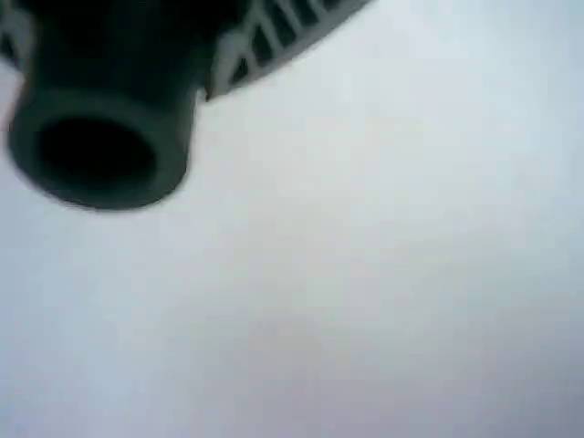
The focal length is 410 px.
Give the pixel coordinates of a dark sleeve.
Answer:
[96, 151]

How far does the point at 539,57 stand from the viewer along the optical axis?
6.17 inches

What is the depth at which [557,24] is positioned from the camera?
0.15 m

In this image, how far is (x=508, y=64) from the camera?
159mm
